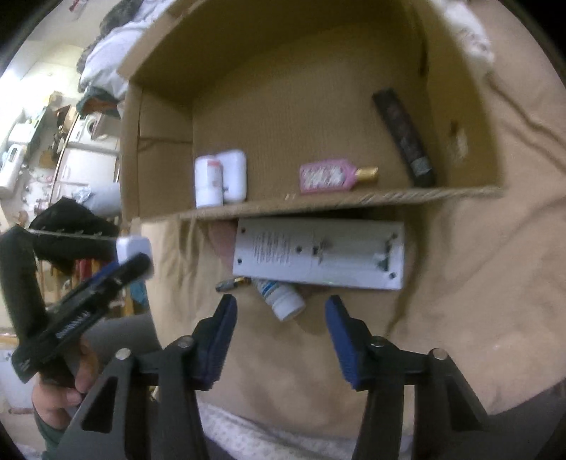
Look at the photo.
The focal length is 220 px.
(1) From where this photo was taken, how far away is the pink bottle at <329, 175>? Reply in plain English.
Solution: I'd estimate 0.155 meters.
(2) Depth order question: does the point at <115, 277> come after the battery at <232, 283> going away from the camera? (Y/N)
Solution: N
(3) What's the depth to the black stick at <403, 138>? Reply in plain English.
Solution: Roughly 0.123 meters.
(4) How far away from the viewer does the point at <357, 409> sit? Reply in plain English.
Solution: About 0.138 meters from the camera.
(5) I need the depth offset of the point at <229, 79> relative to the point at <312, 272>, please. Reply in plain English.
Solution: It's 0.059 meters deeper.
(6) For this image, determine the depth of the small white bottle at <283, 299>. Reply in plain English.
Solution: The small white bottle at <283, 299> sits about 0.164 meters away.
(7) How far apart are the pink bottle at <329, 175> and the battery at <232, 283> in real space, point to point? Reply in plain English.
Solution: Estimated: 0.135 meters.
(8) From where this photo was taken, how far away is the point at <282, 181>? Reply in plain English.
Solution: 0.186 meters, roughly.
